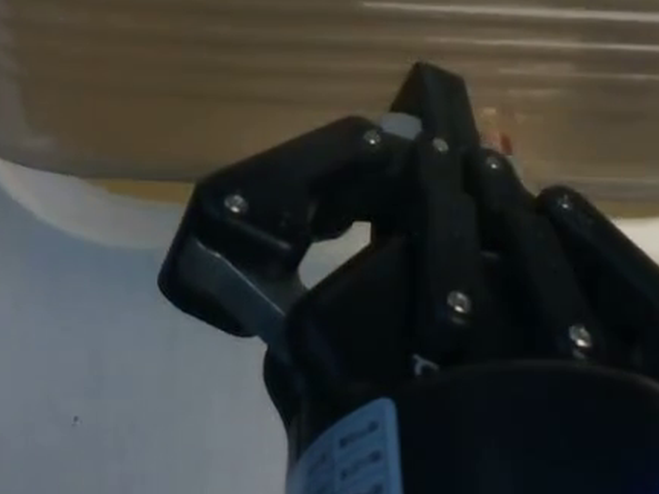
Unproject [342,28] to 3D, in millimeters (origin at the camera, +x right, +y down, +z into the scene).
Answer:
(4, -61, 261)

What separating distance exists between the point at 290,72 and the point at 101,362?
32.1cm

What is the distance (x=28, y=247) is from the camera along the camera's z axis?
52.3cm

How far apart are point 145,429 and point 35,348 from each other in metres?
0.08

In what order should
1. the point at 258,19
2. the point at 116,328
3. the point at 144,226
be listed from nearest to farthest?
the point at 258,19 < the point at 144,226 < the point at 116,328

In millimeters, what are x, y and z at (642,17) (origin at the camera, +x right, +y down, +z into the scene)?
(87, -64, 263)

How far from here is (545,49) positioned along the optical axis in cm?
26.8

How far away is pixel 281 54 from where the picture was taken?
0.864ft

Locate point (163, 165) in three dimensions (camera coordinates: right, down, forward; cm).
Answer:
(-4.9, -2.4, 27.6)

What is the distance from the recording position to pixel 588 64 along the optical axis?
269 mm

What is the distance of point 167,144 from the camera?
10.75 inches

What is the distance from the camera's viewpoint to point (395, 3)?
25.9 centimetres

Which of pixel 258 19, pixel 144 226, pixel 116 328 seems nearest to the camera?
pixel 258 19

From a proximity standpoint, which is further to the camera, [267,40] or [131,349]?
[131,349]

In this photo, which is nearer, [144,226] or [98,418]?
[144,226]

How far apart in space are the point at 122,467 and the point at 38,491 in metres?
0.05

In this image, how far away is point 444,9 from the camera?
0.26 meters

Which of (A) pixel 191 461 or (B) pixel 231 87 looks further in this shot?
(A) pixel 191 461

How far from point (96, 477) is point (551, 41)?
406 mm

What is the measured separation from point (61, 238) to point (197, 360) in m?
0.10

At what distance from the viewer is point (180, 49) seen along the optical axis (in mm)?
261

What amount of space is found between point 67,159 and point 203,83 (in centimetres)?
4.8

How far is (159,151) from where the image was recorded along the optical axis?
0.27 metres
